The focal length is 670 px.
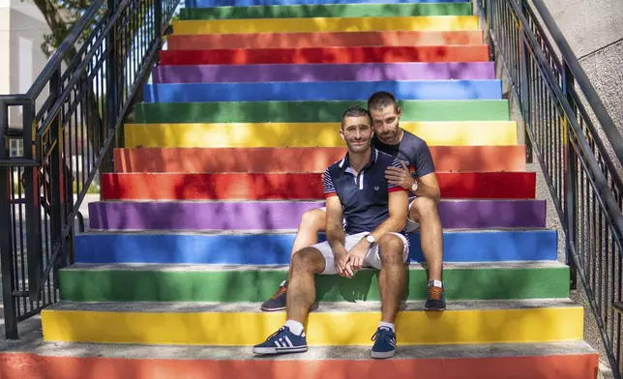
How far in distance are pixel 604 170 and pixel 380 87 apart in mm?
2445

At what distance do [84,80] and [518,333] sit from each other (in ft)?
10.2

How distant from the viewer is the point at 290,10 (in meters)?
7.20

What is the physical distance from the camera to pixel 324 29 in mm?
6938

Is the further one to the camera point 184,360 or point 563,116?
point 563,116

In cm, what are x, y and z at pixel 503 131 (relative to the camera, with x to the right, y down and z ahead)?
(149, -45, 520)

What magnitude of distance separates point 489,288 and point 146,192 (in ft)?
7.96

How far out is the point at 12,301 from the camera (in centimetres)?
364

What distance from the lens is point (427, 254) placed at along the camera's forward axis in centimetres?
369

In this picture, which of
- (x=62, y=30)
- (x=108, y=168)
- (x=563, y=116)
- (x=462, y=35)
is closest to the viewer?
(x=563, y=116)

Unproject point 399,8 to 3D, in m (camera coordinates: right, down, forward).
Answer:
(0.93, -1.93, 7.16)

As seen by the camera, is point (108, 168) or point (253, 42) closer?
point (108, 168)

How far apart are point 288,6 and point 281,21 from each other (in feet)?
1.15

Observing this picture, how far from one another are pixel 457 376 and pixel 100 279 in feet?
6.80

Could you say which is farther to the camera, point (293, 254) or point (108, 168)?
point (108, 168)

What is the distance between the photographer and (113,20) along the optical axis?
484cm

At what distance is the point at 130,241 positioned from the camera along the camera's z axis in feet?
13.7

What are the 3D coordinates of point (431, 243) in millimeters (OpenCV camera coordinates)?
(660, 294, 3676)

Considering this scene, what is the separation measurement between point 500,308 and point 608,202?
79 centimetres

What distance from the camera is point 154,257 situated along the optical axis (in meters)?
4.16

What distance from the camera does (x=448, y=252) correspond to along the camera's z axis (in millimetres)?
4066

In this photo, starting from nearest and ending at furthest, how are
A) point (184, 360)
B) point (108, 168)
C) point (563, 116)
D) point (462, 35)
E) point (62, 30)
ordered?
point (184, 360) → point (563, 116) → point (108, 168) → point (462, 35) → point (62, 30)

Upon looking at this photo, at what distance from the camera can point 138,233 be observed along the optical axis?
13.9 feet
